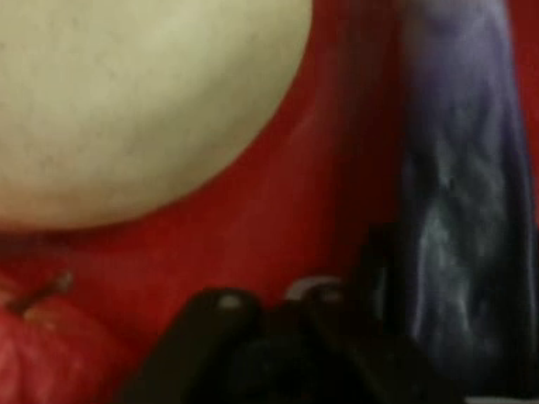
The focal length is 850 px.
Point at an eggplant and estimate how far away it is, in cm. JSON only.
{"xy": [463, 265], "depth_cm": 15.1}
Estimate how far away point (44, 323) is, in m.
0.16
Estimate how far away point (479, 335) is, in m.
0.15
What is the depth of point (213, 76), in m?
0.17
